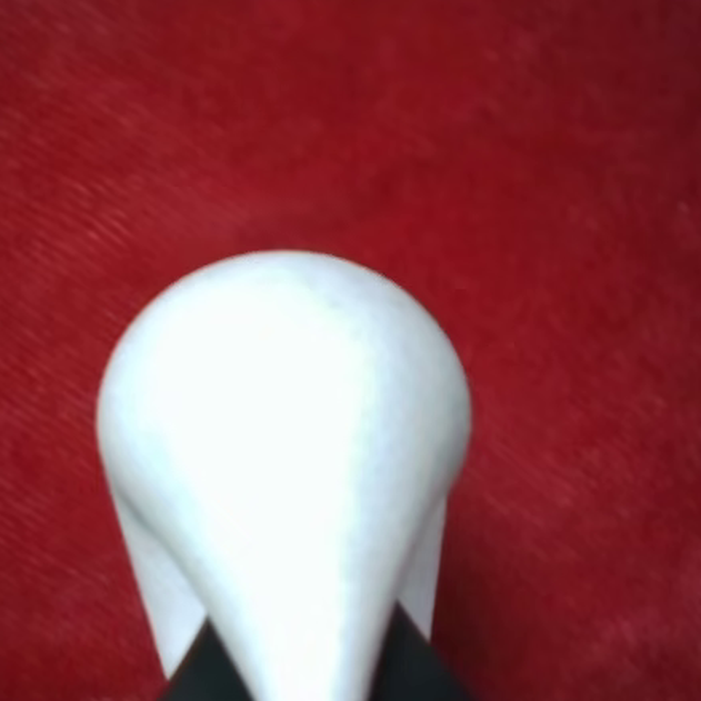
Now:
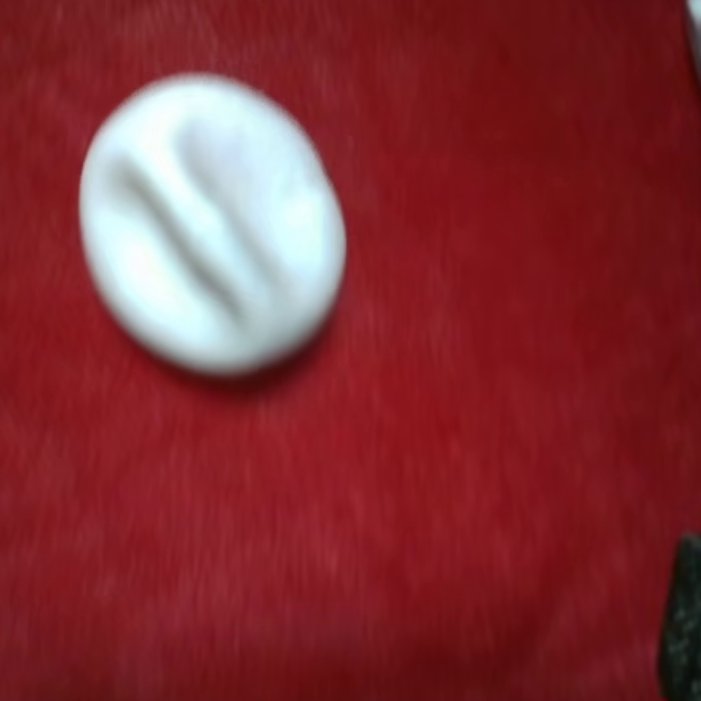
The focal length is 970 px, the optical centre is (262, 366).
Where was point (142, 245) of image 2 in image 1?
out of view
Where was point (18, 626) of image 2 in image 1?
out of view
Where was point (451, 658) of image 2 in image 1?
[286, 167]
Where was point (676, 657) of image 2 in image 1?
on the gripper
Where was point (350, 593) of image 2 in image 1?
[140, 134]
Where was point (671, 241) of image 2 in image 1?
out of view
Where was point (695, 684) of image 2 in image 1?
on the gripper
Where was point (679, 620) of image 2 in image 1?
on the gripper
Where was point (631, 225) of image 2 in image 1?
out of view
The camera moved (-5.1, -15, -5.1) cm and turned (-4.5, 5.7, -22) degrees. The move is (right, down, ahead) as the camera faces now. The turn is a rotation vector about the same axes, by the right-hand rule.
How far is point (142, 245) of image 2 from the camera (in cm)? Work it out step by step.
In image 1: out of view, so can't triangulate
Estimated depth ≈ 22.9 cm
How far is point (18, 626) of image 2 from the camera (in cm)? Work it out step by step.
In image 1: out of view, so can't triangulate
Estimated depth ≈ 27.5 cm
